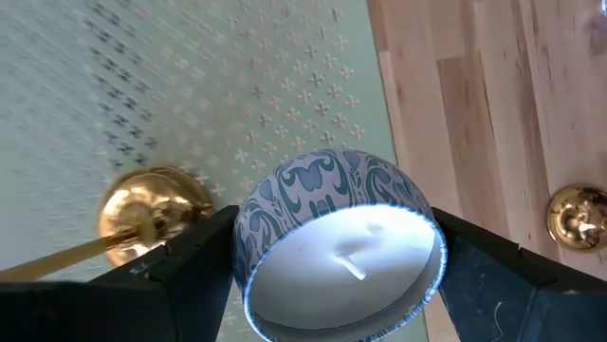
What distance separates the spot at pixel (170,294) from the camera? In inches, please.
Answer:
2.4
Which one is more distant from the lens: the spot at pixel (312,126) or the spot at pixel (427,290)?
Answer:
spot at pixel (312,126)
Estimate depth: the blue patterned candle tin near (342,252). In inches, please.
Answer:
3.6
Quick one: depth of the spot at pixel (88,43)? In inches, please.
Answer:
6.8
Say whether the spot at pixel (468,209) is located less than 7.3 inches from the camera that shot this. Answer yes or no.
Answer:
no
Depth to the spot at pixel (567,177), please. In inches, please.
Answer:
11.8
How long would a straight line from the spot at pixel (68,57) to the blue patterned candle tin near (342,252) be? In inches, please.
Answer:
7.5
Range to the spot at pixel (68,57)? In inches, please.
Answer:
6.9
